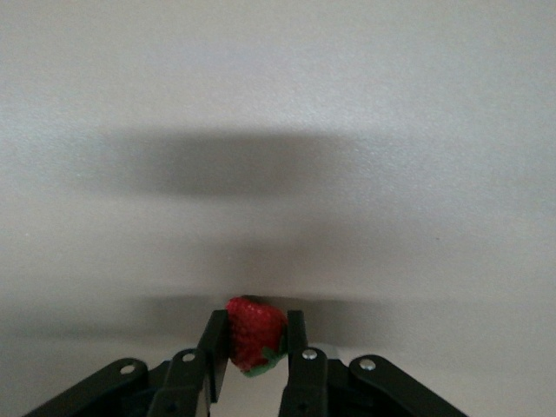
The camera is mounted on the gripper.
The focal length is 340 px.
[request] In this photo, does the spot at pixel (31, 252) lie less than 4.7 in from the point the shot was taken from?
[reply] No
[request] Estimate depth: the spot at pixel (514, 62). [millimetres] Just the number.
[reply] 143
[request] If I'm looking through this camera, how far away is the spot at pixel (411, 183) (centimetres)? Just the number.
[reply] 15.4
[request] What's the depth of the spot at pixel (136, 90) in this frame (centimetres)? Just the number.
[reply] 15.6
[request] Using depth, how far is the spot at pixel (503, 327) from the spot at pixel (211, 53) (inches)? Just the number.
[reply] 7.5
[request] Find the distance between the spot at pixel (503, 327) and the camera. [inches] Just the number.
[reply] 6.4
